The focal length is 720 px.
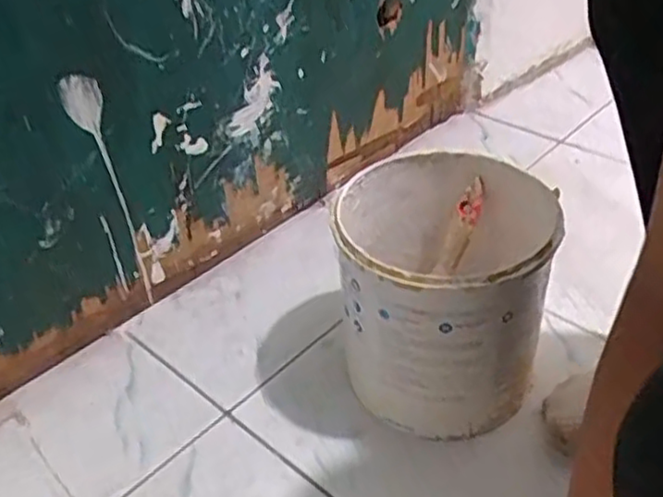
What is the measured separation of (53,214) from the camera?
627mm

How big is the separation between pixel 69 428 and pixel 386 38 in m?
0.568

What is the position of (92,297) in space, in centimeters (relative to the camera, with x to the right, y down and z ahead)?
(-23.5, 4.9, 70.7)

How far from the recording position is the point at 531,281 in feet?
1.778

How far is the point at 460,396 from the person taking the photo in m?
0.583

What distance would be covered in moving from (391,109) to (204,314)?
37.6 cm

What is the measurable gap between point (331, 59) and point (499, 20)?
35.0 cm

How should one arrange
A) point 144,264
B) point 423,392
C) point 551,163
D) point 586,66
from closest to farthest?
point 423,392, point 144,264, point 551,163, point 586,66

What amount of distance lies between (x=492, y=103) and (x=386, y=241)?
1.609 ft

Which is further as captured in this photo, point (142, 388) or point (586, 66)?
point (586, 66)

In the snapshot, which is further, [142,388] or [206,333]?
[206,333]

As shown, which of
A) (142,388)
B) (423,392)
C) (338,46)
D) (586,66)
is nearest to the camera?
(423,392)

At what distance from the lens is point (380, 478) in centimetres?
59.9

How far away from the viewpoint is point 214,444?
2.084 ft

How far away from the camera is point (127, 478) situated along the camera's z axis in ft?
2.006

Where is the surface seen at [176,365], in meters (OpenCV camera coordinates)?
(-0.151, 0.114, 0.700)

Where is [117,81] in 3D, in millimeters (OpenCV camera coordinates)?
(-182, -143, 614)

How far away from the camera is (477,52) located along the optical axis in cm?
103.9

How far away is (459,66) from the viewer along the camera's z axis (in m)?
1.023

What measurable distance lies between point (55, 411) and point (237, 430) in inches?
7.11

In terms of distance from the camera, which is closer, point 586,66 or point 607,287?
point 607,287

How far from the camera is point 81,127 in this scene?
2.058 feet

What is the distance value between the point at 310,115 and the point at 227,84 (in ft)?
0.435
